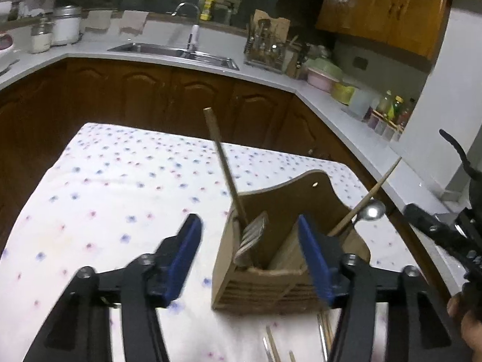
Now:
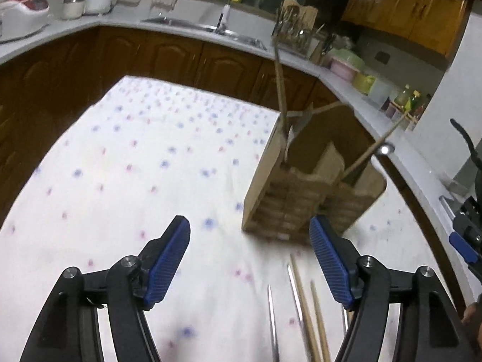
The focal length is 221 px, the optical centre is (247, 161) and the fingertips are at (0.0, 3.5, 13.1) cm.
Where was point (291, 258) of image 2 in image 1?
[266, 330]
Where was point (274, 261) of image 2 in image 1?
[248, 337]
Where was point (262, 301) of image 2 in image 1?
out of view
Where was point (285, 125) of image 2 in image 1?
[239, 213]
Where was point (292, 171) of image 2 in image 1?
[251, 270]
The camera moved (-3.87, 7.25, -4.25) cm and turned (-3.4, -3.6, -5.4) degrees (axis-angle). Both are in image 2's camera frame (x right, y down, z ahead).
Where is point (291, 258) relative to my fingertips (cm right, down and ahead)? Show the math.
In image 1: (266, 330)
Lens distortion: too large to triangulate
Depth by eye ≈ 26.7 cm
Right of the camera ≈ 5.8 cm
Down from the camera ≈ 12.8 cm
Offset = (right, down, depth) - fingertips = (5.8, 12.8, 26.7) - (0.0, 3.5, 13.1) = (5.8, 9.3, 13.6) cm
Between the fingers? no
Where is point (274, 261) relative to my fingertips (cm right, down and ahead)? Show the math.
In image 1: (248, 337)
Lens distortion: too large to triangulate
Depth by eye ≈ 25.7 cm
Right of the camera ≈ 3.3 cm
Down from the camera ≈ 12.6 cm
Offset = (right, down, depth) - fingertips = (3.3, 12.6, 25.7) - (0.0, 3.5, 13.1) = (3.3, 9.1, 12.6) cm
Between the fingers? no
